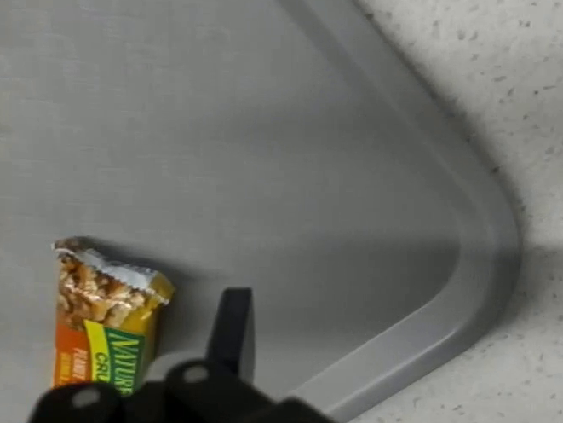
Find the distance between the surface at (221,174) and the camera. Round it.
About 24 centimeters
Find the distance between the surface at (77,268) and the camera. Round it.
About 25 centimeters
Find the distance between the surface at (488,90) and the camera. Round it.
About 22 centimeters
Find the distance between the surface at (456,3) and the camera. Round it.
About 21 centimeters
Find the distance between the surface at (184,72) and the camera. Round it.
About 23 centimeters
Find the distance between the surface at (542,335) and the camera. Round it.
About 27 centimeters
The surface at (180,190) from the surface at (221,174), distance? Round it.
About 2 centimeters
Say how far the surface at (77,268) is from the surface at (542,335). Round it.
About 20 centimeters
